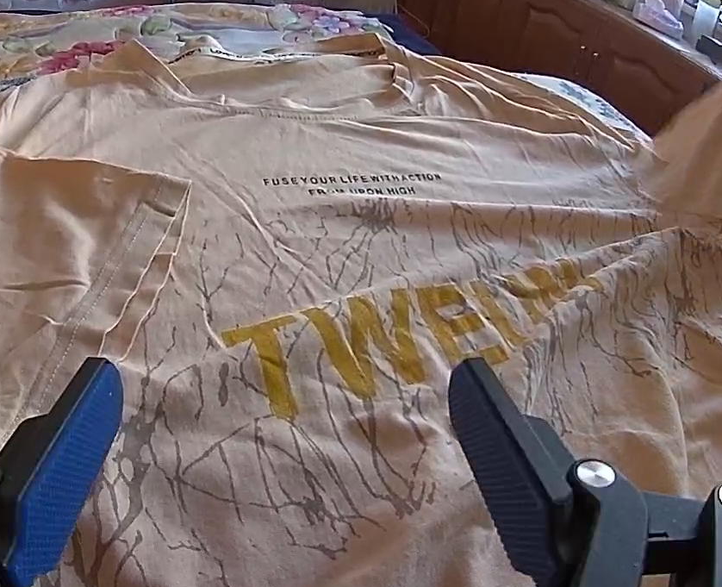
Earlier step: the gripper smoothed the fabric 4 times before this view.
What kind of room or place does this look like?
It looks like an indoor room in a home, with wooden cabinets in the background.
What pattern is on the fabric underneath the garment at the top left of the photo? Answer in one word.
Floral
Say whether the surface at [424, 307] is located less than 40 centimetres from the camera that shot this.
Yes.
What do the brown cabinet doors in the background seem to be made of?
Wood, with a reddish-brown finish
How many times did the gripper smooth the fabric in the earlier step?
The gripper smoothed the fabric 4 times.
Q: distance between the surface at [681, 238] and the beige T-shirt near [298, 258]?
22.7 centimetres.
